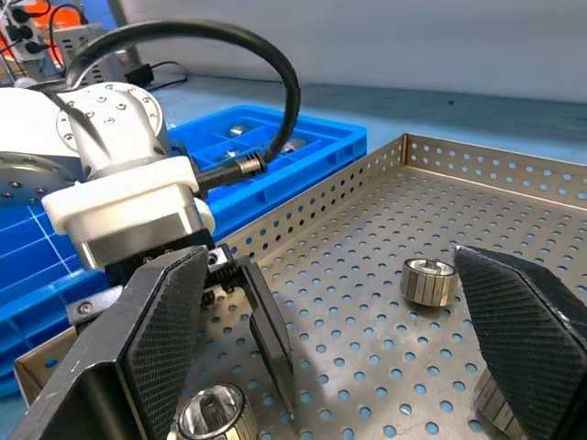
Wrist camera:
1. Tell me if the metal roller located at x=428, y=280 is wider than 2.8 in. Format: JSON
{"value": false}
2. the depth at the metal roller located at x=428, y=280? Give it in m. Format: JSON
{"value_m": 0.223}
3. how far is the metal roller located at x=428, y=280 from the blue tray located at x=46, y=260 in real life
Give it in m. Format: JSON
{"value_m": 0.302}
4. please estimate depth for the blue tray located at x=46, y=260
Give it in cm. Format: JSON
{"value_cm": 30.2}
